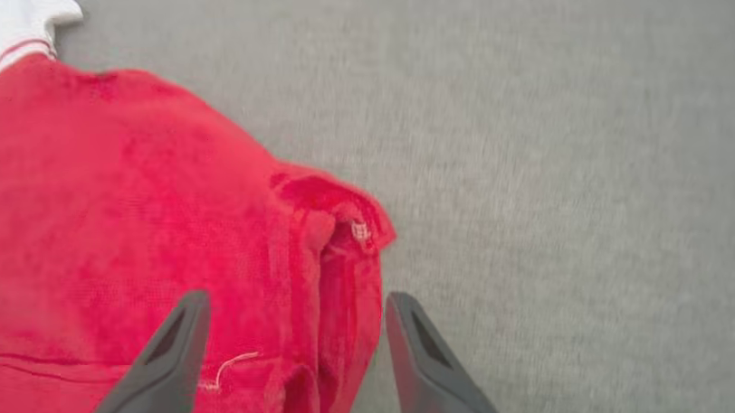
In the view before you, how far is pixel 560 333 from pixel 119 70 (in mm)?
280

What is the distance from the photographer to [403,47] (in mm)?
264

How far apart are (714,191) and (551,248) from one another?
7.5cm

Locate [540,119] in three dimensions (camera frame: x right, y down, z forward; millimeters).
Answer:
(83, -42, 235)

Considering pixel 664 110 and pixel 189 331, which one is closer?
pixel 189 331

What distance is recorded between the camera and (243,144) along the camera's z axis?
0.230 meters

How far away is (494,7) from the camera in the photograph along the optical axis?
0.904 ft

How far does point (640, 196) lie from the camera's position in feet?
0.703

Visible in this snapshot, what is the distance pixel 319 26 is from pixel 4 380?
0.264 metres

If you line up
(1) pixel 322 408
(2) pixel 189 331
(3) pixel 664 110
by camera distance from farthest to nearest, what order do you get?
(3) pixel 664 110 → (1) pixel 322 408 → (2) pixel 189 331

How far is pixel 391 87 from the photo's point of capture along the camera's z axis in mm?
250

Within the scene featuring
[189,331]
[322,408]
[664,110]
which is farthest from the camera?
[664,110]

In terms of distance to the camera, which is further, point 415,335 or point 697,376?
point 697,376

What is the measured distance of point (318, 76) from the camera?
257 mm

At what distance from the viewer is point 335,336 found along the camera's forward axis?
0.187m

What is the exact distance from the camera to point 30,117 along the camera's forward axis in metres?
0.262

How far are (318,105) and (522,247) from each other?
0.126 m

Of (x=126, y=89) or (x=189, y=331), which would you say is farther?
(x=126, y=89)

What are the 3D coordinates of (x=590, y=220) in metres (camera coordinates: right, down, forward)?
(0.095, 0.006, 0.210)

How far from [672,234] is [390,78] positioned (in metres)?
0.148

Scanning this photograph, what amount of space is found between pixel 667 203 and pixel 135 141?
26.9cm

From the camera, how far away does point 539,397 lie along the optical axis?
0.599 feet

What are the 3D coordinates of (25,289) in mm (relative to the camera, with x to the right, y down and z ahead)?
(-187, 46, 214)
